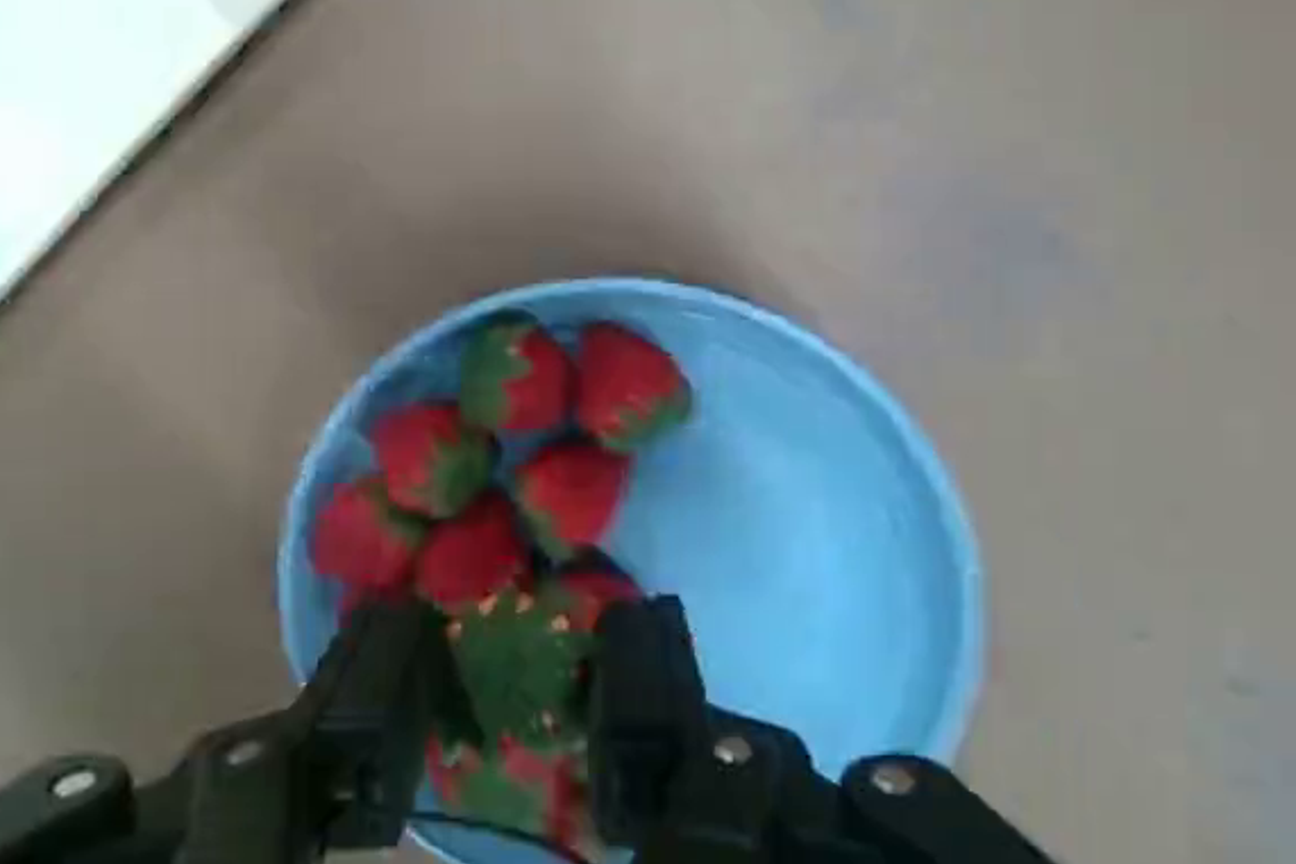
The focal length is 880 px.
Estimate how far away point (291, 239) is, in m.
0.26
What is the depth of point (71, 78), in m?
0.26
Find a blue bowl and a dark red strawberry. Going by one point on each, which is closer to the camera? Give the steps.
Blue bowl: pixel (804, 524), depth ≈ 25.7 cm
Dark red strawberry: pixel (632, 384), depth ≈ 22.8 cm
Compare the depths: 22.8 < 25.7
Answer: dark red strawberry
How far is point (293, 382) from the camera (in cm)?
27.0
